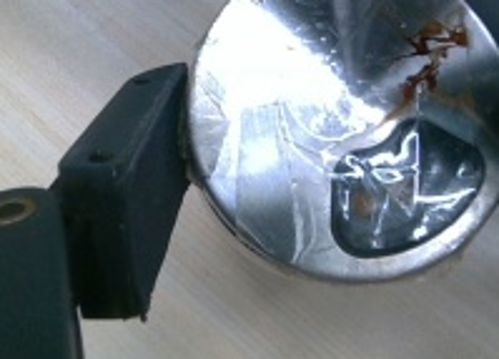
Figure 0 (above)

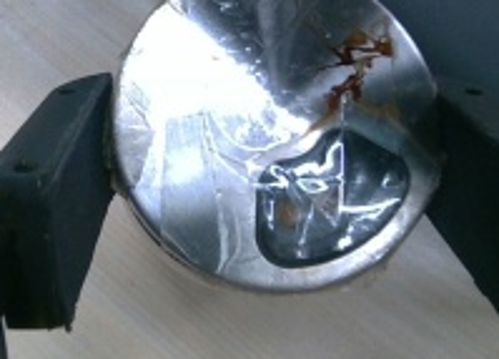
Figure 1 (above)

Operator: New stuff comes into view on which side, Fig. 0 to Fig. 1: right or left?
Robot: right
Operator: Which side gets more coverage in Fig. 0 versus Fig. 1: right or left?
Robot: left
